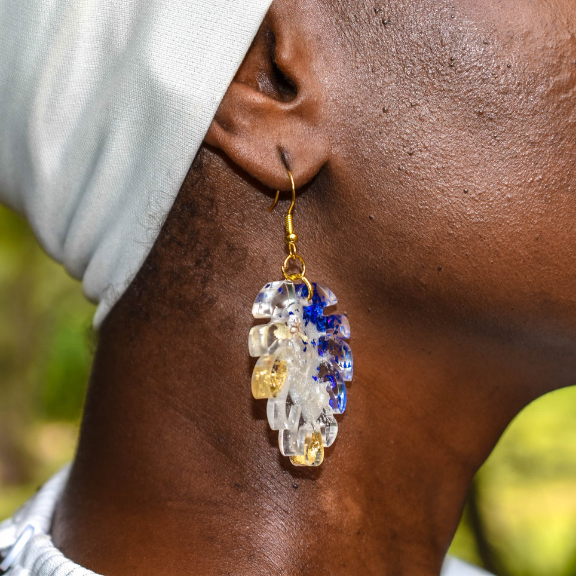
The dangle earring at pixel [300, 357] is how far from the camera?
9.7 inches
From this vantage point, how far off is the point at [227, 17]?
9.6 inches
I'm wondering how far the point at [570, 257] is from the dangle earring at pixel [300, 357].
2.5 inches
